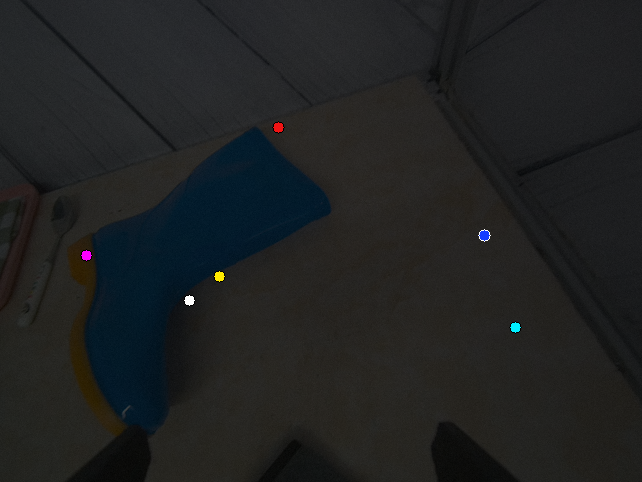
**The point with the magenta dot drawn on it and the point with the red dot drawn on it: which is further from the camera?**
point with the red dot drawn on it

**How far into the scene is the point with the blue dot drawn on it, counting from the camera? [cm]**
31.8

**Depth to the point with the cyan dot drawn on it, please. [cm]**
27.2

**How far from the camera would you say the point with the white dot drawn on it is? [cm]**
30.9

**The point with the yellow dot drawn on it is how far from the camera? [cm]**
31.9

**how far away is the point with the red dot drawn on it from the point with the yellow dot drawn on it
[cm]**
22.6

